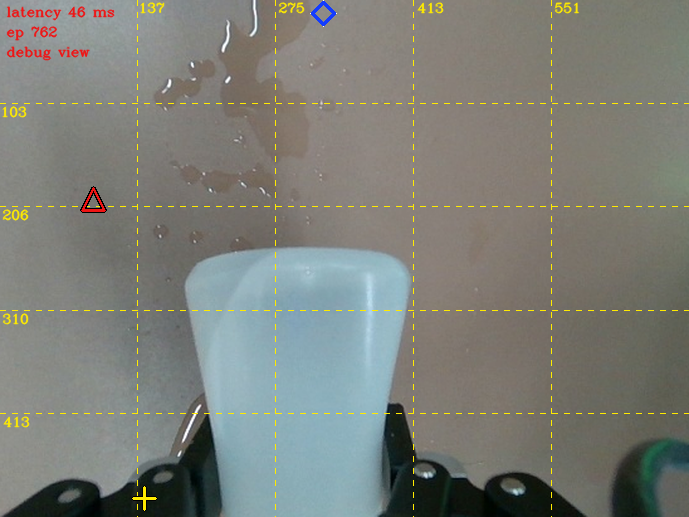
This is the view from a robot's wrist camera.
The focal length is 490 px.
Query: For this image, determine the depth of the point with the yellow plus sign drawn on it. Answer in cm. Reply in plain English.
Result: I'd say 10.6 cm.
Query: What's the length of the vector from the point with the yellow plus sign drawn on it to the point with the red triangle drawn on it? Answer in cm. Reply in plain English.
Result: Around 23.0 cm, point to point.
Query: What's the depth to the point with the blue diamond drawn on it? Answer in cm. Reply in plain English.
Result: 30.2 cm or so.
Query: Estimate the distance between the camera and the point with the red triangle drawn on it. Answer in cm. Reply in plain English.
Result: The camera is 28.9 cm from the point with the red triangle drawn on it.
